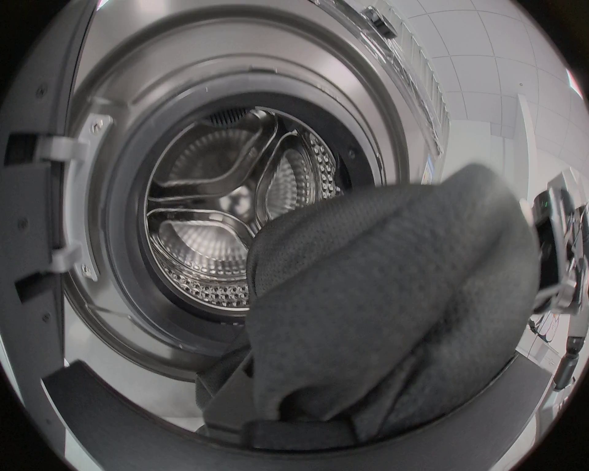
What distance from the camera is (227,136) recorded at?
1.080 feet

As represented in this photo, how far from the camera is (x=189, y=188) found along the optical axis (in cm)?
31.9

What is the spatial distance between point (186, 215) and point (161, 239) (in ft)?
0.285

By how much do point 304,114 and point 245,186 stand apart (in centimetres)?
26.6

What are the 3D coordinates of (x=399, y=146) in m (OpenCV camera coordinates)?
(0.154, -0.130, 0.187)

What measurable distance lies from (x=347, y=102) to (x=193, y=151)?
0.340 m

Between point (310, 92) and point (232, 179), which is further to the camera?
point (232, 179)

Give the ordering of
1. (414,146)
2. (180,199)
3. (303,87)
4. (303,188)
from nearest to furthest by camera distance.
(303,87)
(414,146)
(180,199)
(303,188)

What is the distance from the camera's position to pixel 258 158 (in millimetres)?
369

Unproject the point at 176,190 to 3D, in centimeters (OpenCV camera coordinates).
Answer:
(-27.1, -10.2, 30.9)

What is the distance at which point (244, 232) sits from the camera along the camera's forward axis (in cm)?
41.9

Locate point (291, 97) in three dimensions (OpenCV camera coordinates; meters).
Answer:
(-0.002, -0.116, 0.108)

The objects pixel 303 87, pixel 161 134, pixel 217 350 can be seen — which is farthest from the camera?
pixel 217 350

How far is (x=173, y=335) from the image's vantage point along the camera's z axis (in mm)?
123

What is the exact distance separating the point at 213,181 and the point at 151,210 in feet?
0.552

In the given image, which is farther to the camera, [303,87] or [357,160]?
[357,160]

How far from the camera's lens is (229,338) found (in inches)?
7.09

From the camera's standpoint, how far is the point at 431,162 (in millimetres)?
246

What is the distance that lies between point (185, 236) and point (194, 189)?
4.76 inches

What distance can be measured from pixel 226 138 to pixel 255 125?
0.080 meters

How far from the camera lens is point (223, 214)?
14.93 inches

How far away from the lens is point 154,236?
0.306m
